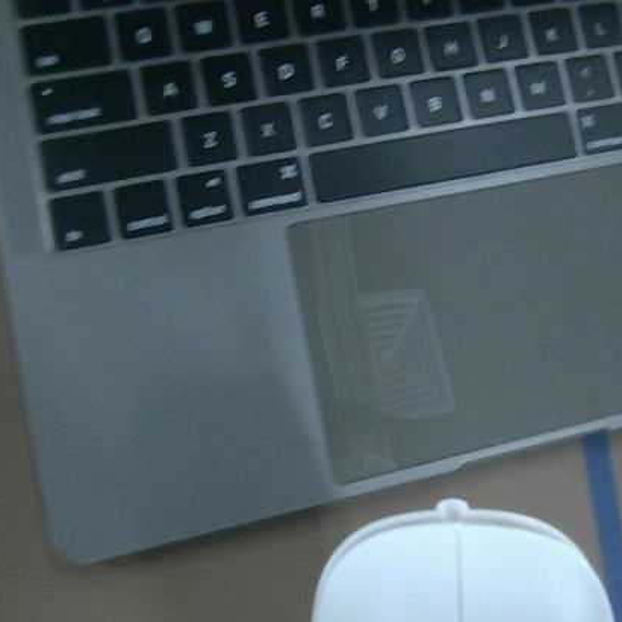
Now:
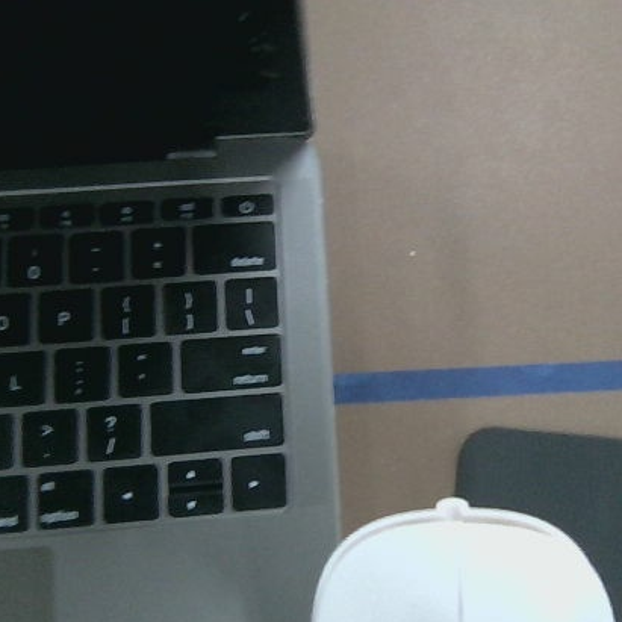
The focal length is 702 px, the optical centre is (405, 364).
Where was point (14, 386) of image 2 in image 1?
[600, 31]
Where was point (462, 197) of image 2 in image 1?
out of view
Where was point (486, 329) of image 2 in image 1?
out of view
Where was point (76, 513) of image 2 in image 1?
out of view
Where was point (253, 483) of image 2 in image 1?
out of view
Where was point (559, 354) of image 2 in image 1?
out of view
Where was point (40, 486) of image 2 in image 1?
out of view
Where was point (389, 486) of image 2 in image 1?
out of view
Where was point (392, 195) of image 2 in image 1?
out of view
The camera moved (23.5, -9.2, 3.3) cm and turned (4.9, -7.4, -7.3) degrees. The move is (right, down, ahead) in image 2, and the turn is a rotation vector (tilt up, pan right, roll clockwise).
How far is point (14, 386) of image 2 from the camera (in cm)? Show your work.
Match in image 1: (600, 31)
Lens distortion: small
Corrected for the turn = (600, 31) rotated by (-4.9, 7.4, 7.3) degrees = (731, 121)
Parallax in x = 731 - 14 = 717 px
Pixels from centre = 731 - 405 = 326 px
Depth = (focal length × move right - pixels from centre × move ahead) / parallax = (702 × 23.5 - 326 × 3.3) / 717 = (16497 - 1075.8) / 717 = 15421.2 / 717 = 21.5 cm
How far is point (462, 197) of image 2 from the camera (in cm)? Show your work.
Match in image 1: out of view, so can't triangulate
Depth by eye ≈ 23.9 cm
